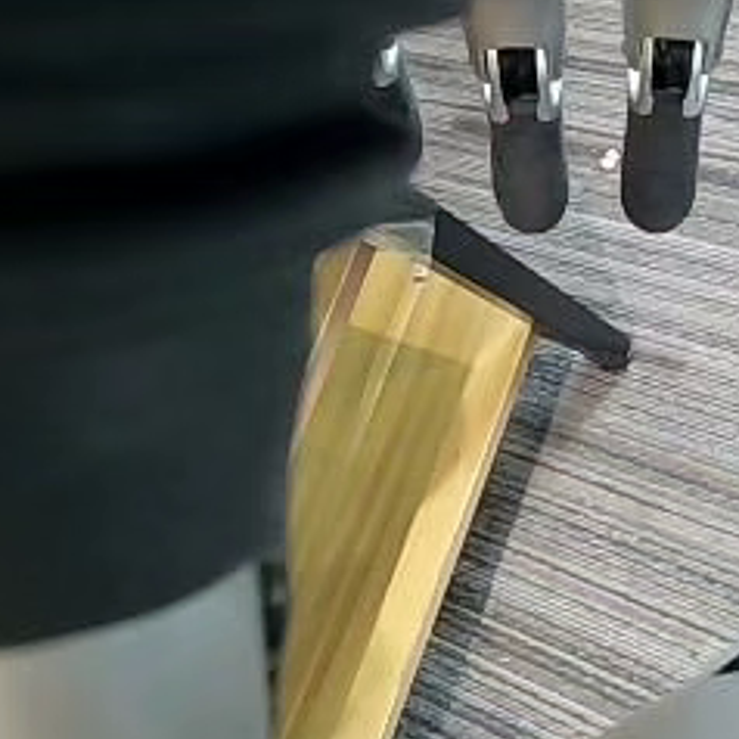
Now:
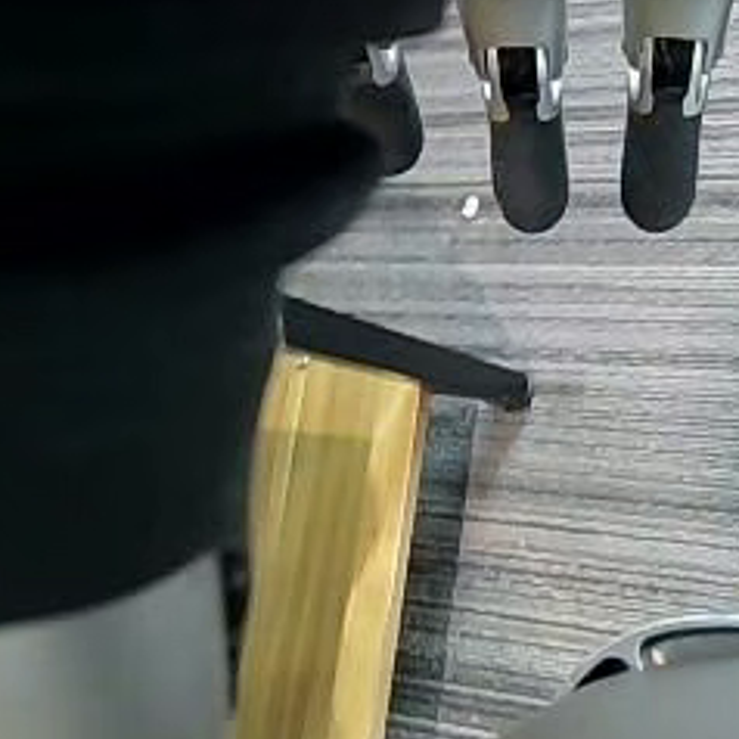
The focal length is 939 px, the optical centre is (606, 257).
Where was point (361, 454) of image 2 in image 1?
[459, 378]
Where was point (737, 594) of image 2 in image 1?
out of view
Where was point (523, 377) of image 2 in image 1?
[626, 339]
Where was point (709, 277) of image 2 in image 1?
out of view
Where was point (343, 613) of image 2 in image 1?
[409, 527]
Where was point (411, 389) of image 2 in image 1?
[521, 326]
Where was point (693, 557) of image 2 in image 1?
out of view
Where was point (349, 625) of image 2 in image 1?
[412, 540]
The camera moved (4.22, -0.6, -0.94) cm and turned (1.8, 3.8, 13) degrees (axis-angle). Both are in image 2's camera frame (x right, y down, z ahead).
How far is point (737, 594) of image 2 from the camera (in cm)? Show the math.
Match in image 1: out of view, so can't triangulate
Depth ≈ 57.0 cm
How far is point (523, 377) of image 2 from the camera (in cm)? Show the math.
Match in image 1: (626, 339)
Lens distortion: small
Without the rotation = (626, 339) rotated by (-1.8, -3.8, -13) degrees = (586, 369)
Parallax in x = 586 − 523 = 63 px
Pixels from centre = 586 − 606 = -20 px
Depth = (focal length × move right − pixels from centre × move ahead) ÷ parallax = (939 × 4.22 − (-20) × (-0.94)) ÷ 63 = (3962.58 − 18.8) ÷ 63 = 3943.78 ÷ 63 = 62.6 cm
